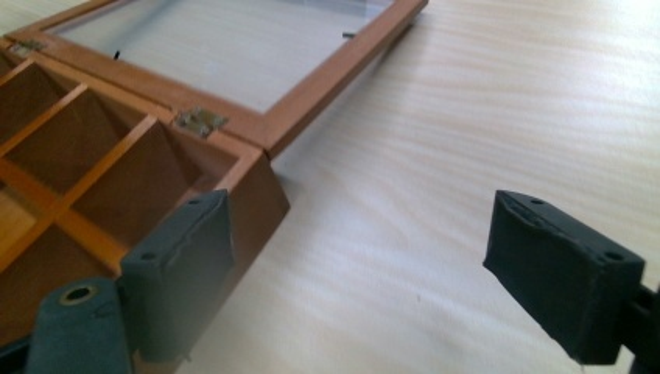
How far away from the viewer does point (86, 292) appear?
6.2cm

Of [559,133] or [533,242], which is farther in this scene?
[559,133]

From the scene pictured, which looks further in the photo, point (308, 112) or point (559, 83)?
point (559, 83)

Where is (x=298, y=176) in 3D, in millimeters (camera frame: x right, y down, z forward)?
(-19, -6, 202)

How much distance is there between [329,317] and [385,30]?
17.6cm

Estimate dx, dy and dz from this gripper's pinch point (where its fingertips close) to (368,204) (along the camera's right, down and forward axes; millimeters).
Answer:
(12, 3, 73)

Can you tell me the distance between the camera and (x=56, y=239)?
141mm

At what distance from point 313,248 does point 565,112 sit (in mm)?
166

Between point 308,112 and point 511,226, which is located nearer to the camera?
point 511,226

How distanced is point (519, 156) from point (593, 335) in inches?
5.49

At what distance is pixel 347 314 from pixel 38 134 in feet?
0.615

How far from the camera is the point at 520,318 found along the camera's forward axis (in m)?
0.145

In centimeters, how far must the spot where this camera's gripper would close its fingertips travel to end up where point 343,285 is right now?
6.7

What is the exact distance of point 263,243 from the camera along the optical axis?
0.588 feet

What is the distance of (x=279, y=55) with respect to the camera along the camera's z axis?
0.266 metres

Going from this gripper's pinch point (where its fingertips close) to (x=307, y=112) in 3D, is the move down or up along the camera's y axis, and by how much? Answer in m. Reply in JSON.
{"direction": "up", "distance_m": 0.043}

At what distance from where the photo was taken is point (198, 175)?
19.3cm

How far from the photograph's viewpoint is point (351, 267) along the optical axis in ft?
0.553

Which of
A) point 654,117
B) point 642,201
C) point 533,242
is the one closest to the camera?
point 533,242

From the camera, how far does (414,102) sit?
219 millimetres

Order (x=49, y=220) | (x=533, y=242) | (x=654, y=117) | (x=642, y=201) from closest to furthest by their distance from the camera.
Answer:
(x=533, y=242), (x=49, y=220), (x=642, y=201), (x=654, y=117)

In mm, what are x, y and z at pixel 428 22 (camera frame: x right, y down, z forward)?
(77, -126, 259)

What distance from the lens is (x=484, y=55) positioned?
0.231 m

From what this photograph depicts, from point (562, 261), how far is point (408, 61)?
0.199 metres

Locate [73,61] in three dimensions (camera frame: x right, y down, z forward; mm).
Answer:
(-162, -79, 212)

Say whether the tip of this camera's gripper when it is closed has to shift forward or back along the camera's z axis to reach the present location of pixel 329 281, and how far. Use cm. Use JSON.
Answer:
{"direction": "forward", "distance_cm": 5.5}

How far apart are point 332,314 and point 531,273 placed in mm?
101
